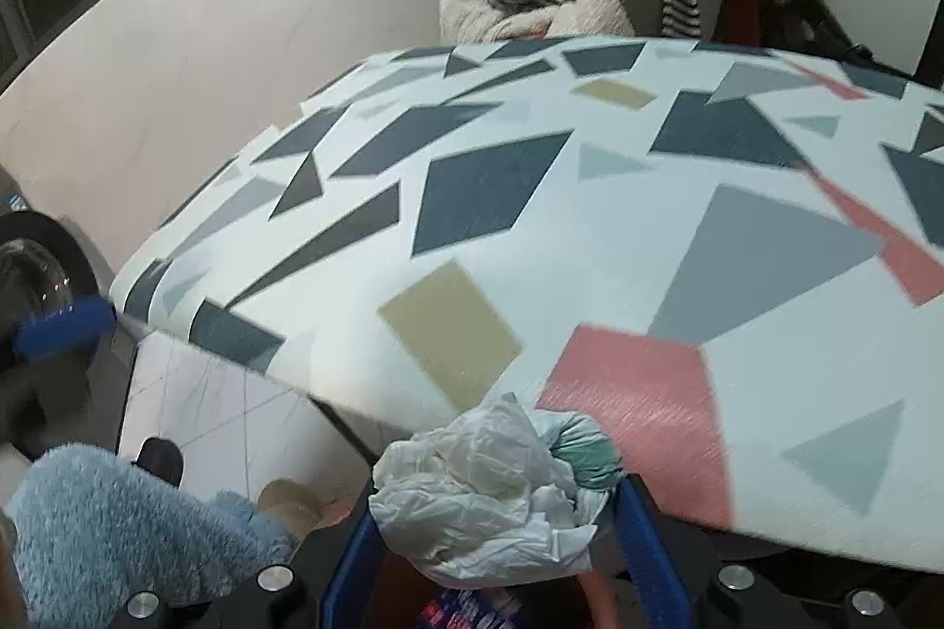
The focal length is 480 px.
Q: Down or up in the picture: which way must the exercise bike near 794,16 go to end up at the white plastic bag near 473,500?
A) up
B) down
A: B
Q: Getting the exercise bike near 794,16 to the white plastic bag near 473,500 means moving it which way on screen, right or left?
A) right
B) left
A: B
Q: Does the exercise bike near 794,16 lie farther from the camera than the white plastic bag near 473,500, or closer to it?
A) farther
B) closer
A: A
Q: Is the white plastic bag near 473,500 less broad than 5 inches?
A) Yes
B) No
A: A
